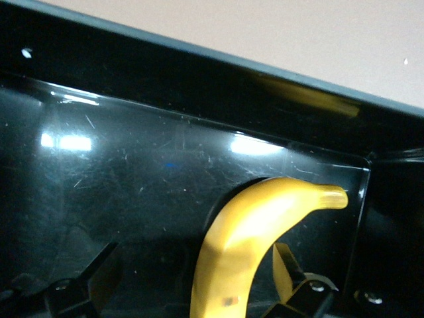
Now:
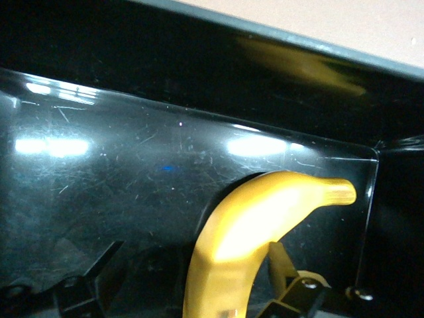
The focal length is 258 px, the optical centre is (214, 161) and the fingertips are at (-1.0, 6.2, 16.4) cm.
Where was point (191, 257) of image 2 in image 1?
[200, 253]
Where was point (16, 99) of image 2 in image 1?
[43, 105]
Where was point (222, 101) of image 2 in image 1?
[231, 115]
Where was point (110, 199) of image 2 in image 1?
[129, 197]
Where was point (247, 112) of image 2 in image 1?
[253, 124]
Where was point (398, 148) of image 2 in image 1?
[388, 159]
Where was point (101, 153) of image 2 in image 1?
[122, 156]
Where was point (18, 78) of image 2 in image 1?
[43, 87]
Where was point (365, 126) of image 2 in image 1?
[357, 140]
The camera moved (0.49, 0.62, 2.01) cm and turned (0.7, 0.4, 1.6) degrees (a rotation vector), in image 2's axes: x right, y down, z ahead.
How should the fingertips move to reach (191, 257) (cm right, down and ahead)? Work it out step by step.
In image 1: (200, 253)
Lens distortion: small
Corrected for the turn = (200, 253) rotated by (-0.7, -0.4, -1.6) degrees = (201, 257)
Shift in x = 201 - 191 = 10 px
Pixels from centre = 201 - 214 = -13 px
Depth = (focal length · move right - pixels from centre · move ahead) / shift = (258 · 0.49 - (-13) · 2.01) / 10 = (126.42 - (-26.13)) / 10 = 152.55 / 10 = 15.3 cm
Right of the camera = (x - centre x) · depth / focal length = (191 - 214) · 15.3 / 258 = -1.4 cm
Down from the camera = (y - centre y) · depth / focal length = (257 - 161) · 15.3 / 258 = 5.7 cm
Offset = (right, down, depth) - fingertips = (-1.4, 5.7, 15.3) - (-1.0, 6.2, 16.4) = (-0.4, -0.5, -1.1) cm
Would closing now pinch that exact spot? yes
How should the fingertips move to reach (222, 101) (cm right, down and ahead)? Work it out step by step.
In image 1: (231, 115)
Lens distortion: small
Corrected for the turn = (231, 115) rotated by (-0.7, -0.4, -1.6) degrees = (228, 118)
Shift in y = 118 - 101 = 17 px
Pixels from centre = 118 - 161 = -43 px
Depth = (focal length · move down - pixels from centre · move ahead) / shift = (258 · 0.62 - (-43) · 2.01) / 17 = (159.96 - (-86.43)) / 17 = 246.39 / 17 = 14.5 cm
Right of the camera = (x - centre x) · depth / focal length = (222 - 214) · 14.5 / 258 = 0.4 cm
Down from the camera = (y - centre y) · depth / focal length = (101 - 161) · 14.5 / 258 = -3.4 cm
Offset = (right, down, depth) - fingertips = (0.4, -3.4, 14.5) - (-1.0, 6.2, 16.4) = (1.4, -9.6, -1.9) cm
Would closing now pinch that exact spot? no
